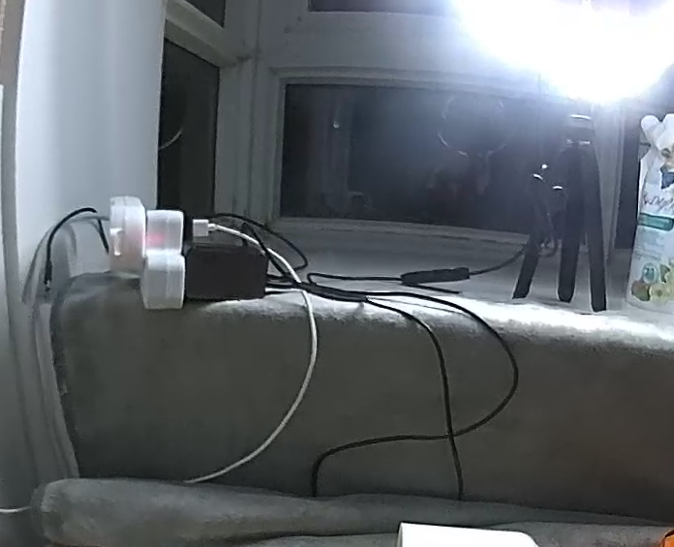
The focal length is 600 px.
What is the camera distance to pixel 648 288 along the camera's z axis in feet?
1.914

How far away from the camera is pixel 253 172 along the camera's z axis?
3.885 ft

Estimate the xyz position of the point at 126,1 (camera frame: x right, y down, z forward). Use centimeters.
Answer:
(-24.5, -33.5, 62.8)

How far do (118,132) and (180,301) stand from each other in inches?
12.41

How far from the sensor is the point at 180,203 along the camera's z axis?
1.081 metres

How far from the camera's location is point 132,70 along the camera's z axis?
0.667 meters

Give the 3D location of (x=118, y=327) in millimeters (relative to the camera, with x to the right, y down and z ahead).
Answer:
(-177, 38, 462)

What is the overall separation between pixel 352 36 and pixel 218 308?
2.824ft

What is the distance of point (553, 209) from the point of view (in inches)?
18.90

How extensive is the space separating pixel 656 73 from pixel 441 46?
2.317 ft

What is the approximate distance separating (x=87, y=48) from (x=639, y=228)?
2.041 feet

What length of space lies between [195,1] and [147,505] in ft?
2.816

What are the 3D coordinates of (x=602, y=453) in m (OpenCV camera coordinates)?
(0.207, 0.132, 0.415)

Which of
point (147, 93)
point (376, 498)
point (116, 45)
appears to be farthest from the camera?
point (147, 93)

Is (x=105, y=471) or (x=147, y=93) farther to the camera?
(x=147, y=93)

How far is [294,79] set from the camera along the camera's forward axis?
3.901 feet

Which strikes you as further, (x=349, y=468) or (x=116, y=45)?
(x=116, y=45)

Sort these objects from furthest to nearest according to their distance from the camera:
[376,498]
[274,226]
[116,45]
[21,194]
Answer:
[274,226]
[116,45]
[21,194]
[376,498]

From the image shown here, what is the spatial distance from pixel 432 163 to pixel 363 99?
0.194 metres

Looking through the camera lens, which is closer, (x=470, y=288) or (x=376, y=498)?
(x=376, y=498)

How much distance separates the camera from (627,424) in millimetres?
410

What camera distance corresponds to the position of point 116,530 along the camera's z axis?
41.6cm

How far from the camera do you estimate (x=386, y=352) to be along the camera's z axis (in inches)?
17.05
